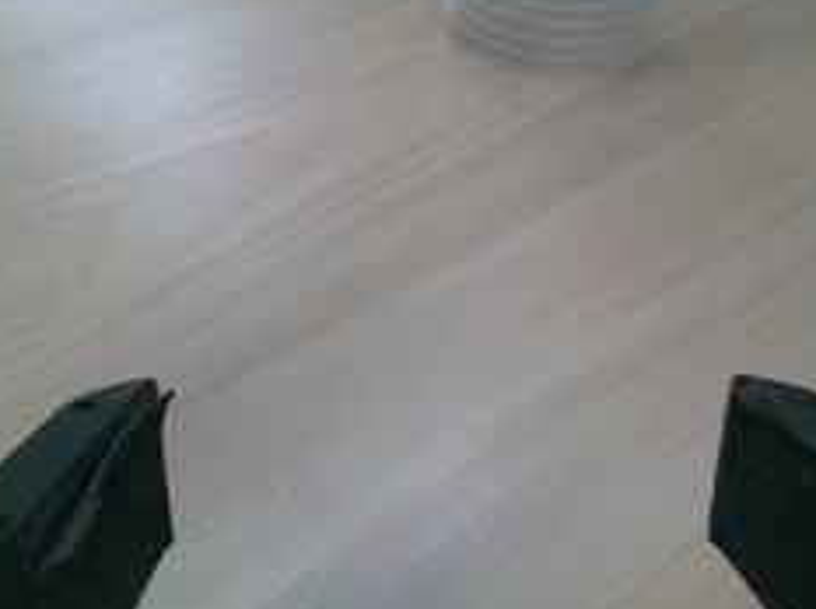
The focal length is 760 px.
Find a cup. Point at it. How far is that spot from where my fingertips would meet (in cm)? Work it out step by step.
Where the fingertips would meet: pixel (432, 425), depth ≈ 11.4 cm
Cup: pixel (544, 12), depth ≈ 22.0 cm
Ahead = object depth − fingertip depth = 22.0 − 11.4 = 10.6 cm
Right of the fingertips ≈ 4.2 cm
Down from the fingertips ≈ -11.3 cm
Distance = √(ahead² + right² + down²) = √(10.6² + 4.2² + (-11.3)²) = 16.1 cm
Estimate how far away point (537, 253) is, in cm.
19.2
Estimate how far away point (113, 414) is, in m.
0.08
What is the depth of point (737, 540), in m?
0.09
